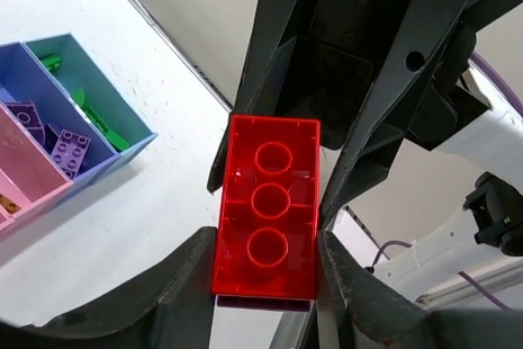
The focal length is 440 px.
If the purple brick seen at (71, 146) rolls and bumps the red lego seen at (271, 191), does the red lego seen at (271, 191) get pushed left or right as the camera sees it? right
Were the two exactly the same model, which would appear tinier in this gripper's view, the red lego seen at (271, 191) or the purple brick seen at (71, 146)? the purple brick
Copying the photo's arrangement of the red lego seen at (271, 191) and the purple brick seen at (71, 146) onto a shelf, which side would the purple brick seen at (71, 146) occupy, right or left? left
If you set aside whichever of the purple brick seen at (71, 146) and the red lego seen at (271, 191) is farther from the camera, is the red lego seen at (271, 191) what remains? yes
